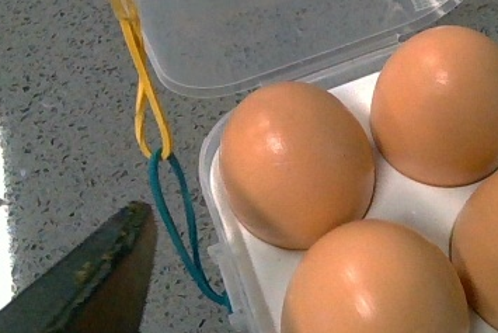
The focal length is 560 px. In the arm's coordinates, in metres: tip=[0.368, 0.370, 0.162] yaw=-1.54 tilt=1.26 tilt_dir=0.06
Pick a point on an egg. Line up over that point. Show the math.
Egg: pixel (375, 319)
Spot straight below the gripper: (338, 266)
Error right in the image ≈ 0.007 m
Error up in the image ≈ -0.010 m
Image right, in the arm's axes = (cos(yaw), sin(yaw)) = (cos(-1.54), sin(-1.54)) = (0.031, -1.000)
Image up, in the arm's axes = (-sin(yaw), cos(yaw)) = (1.000, 0.031)
Move = error right * image right + error up * image up = 0.007 * (0.031, -1.000) + (-0.010) * (1.000, 0.031) = (-0.010, -0.007) m
Goal = tip + move = (0.368, 0.370) + (-0.010, -0.007) = (0.358, 0.363) m
Distance to move = sqrt((-0.010)^2 + (-0.007)^2) = 0.012 m
Lined up before the move (within 0.02 m)? 0.012 < 0.02, so yes
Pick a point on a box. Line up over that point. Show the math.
Box: pixel (411, 198)
Spot straight below the gripper: (338, 266)
Error right in the image ≈ 0.021 m
Error up in the image ≈ 0.030 m
Image right, in the arm's axes = (cos(yaw), sin(yaw)) = (cos(-1.54), sin(-1.54)) = (0.031, -1.000)
Image up, in the arm's axes = (-sin(yaw), cos(yaw)) = (1.000, 0.031)
Move = error right * image right + error up * image up = 0.021 * (0.031, -1.000) + 0.030 * (1.000, 0.031) = (0.031, -0.020) m
Goal = tip + move = (0.368, 0.370) + (0.031, -0.020) = (0.399, 0.350) m
Distance to move = sqrt(0.031^2 + (-0.020)^2) = 0.037 m
Lined up before the move (within 0.02 m)? 0.037 >= 0.02, so no
